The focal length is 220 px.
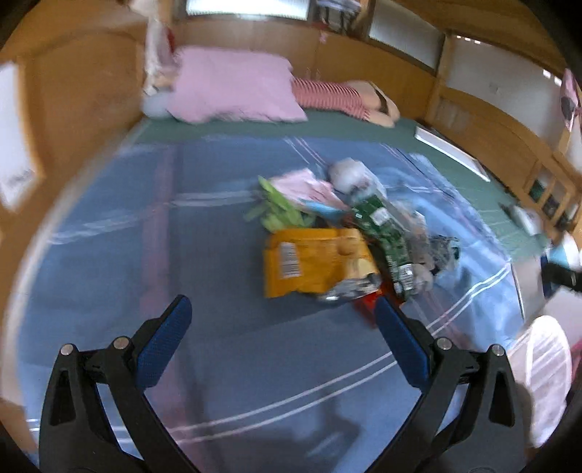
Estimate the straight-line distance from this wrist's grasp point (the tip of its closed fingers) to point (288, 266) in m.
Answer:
0.078

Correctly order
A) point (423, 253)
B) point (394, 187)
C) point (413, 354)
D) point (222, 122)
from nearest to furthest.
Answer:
point (413, 354) < point (423, 253) < point (394, 187) < point (222, 122)

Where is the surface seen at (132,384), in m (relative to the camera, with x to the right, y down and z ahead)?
(-0.046, 0.046, 0.046)

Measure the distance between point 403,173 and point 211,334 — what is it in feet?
1.979

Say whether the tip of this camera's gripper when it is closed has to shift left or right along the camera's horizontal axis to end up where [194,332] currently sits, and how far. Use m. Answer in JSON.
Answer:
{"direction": "left", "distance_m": 0.089}

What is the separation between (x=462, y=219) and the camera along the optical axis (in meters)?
0.436

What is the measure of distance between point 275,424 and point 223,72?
93.3 cm

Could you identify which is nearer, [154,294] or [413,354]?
[413,354]

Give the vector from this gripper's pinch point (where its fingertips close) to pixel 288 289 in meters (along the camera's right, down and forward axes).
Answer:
(0.006, 0.014, 0.064)

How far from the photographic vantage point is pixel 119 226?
0.917 ft

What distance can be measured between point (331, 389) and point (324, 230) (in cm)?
16.5

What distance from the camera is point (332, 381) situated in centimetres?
18.2

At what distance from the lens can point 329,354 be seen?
203 millimetres

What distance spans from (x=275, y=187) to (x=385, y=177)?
1.058 ft

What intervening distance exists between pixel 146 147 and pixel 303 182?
17.32 inches

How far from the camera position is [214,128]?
596mm

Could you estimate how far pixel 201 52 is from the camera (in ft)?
2.045

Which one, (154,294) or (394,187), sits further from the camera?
(394,187)

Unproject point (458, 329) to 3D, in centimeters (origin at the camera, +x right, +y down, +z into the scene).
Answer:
(25.3, 13.8, 22.4)

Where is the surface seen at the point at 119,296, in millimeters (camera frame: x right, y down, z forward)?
(-192, 74, 205)

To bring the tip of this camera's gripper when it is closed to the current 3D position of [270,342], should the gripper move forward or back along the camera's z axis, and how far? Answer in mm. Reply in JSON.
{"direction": "forward", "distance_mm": 76}

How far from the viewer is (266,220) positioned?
311 mm

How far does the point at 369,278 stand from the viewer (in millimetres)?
212

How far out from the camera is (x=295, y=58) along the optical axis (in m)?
1.008

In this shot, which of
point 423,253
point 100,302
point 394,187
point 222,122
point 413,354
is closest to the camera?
point 413,354

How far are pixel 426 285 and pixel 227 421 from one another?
27.9cm

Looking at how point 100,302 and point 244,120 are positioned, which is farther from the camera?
point 244,120
